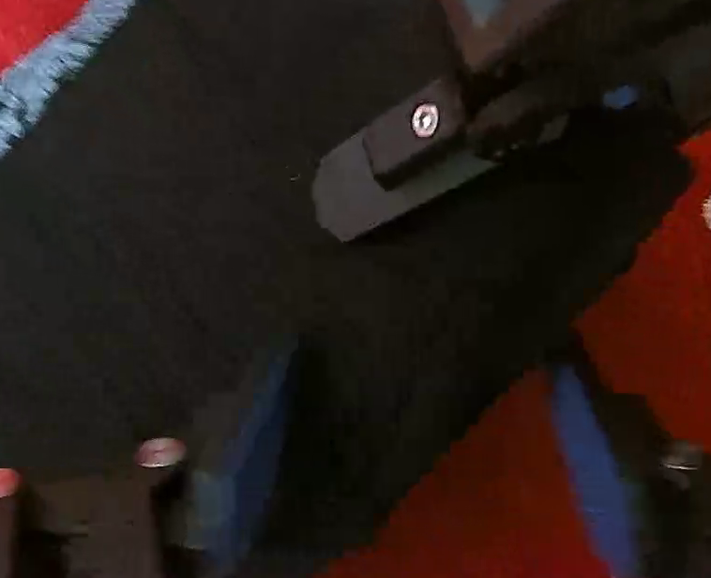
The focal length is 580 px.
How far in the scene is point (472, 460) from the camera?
0.560ft

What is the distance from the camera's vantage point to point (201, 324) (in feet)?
0.429

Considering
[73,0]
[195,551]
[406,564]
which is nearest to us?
[195,551]

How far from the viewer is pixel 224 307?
0.131 m

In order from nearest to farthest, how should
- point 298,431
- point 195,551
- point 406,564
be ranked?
point 195,551 → point 298,431 → point 406,564

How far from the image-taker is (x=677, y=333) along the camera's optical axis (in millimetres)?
160

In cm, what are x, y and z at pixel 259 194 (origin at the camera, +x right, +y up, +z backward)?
(-2.3, 2.2, -13.7)

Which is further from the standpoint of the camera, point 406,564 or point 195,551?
point 406,564

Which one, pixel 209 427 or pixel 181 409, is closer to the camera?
pixel 209 427

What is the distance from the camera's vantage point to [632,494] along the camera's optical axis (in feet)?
0.244

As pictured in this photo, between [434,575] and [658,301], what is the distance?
0.362 ft

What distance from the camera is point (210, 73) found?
0.491 feet

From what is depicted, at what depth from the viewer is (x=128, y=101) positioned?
0.153 metres

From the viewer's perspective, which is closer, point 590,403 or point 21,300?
point 590,403

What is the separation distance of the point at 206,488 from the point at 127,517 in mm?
13

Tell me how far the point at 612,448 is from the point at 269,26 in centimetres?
13.6

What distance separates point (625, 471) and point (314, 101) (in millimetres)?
111

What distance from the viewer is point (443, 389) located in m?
0.119

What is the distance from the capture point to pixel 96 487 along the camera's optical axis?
0.252ft

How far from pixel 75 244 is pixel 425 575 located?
138 mm

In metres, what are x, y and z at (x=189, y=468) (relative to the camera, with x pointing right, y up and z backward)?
(-0.025, -0.028, -0.083)

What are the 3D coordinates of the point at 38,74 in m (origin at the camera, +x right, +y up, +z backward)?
(-0.107, 0.065, -0.162)

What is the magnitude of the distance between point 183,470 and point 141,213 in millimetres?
80
